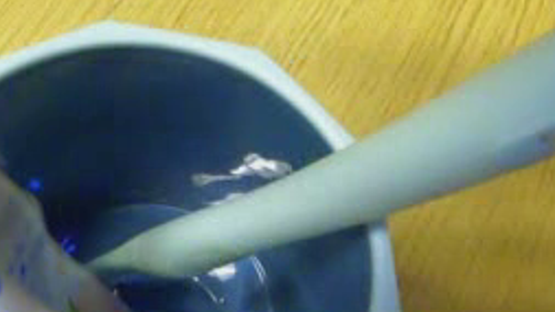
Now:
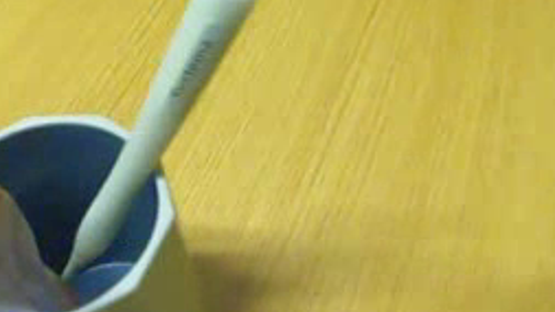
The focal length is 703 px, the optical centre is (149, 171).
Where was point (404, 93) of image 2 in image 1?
[542, 8]
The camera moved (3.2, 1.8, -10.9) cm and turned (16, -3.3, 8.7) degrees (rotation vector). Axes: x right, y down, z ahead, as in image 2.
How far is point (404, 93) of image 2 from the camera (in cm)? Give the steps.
In image 1: (542, 8)
Lens distortion: too large to triangulate
Estimated depth ≈ 37.5 cm
